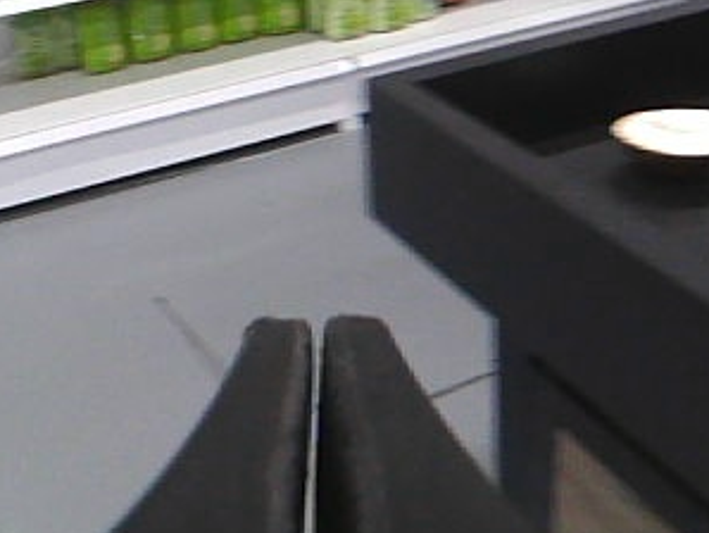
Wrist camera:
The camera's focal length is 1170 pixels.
- Estimate how far the surface at (417, 148) lies from the surface at (374, 419) in the physical scene.
A) 616 millimeters
B) 1728 millimeters
C) 2895 millimeters
D) 1032 millimeters
- A
- Estimate how far the surface at (412, 215) lies from the surface at (196, 298) in the physical scene.
A) 618 millimeters
B) 1343 millimeters
C) 131 millimeters
D) 284 millimeters
- B
- Estimate how far the surface at (229, 41) lies from the surface at (650, 208) in the physical scene.
A) 3415 millimeters
B) 2073 millimeters
C) 5627 millimeters
D) 9270 millimeters
- B
- Which has the lower depth value, the surface at (305, 312) or the surface at (412, 215)?
A) the surface at (305, 312)
B) the surface at (412, 215)
- B
